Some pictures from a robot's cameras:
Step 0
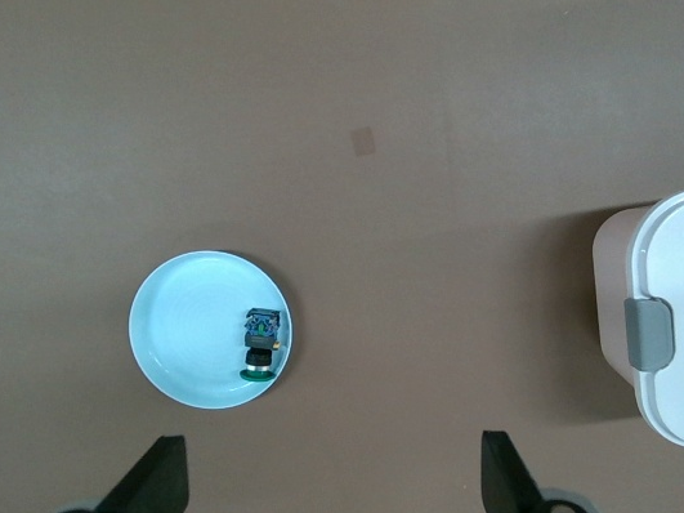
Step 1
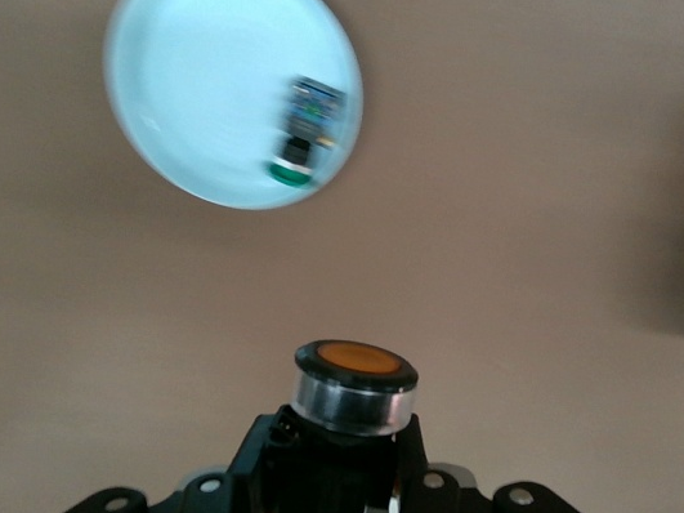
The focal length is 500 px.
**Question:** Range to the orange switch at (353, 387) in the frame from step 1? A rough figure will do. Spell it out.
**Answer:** Five inches.

